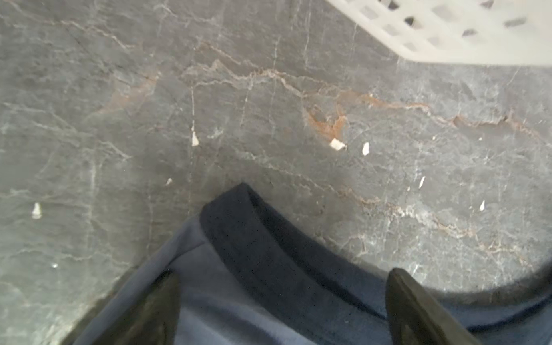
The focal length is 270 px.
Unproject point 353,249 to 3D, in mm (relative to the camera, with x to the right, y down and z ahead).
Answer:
(34, 31, 121)

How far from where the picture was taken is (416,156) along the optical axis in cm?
12.6

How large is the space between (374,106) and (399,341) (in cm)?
8.3

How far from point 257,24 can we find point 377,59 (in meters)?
0.057

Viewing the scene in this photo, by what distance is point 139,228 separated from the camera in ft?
0.327

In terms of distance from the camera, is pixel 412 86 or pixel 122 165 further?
pixel 412 86

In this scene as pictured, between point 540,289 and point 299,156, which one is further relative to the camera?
point 540,289

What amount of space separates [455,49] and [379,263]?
88mm

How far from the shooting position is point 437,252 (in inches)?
5.19

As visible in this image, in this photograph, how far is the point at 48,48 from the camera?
0.089m

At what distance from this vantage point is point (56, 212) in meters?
0.093

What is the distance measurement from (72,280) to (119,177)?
0.113 feet

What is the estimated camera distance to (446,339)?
6.4 cm

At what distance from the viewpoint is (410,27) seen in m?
0.096

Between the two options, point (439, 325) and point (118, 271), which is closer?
point (439, 325)

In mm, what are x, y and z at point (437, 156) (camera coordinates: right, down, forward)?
(79, -8, 129)

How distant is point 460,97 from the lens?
13.1 centimetres

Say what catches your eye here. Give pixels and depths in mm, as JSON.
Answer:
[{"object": "shoulder strap", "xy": [232, 226], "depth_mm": 106}]
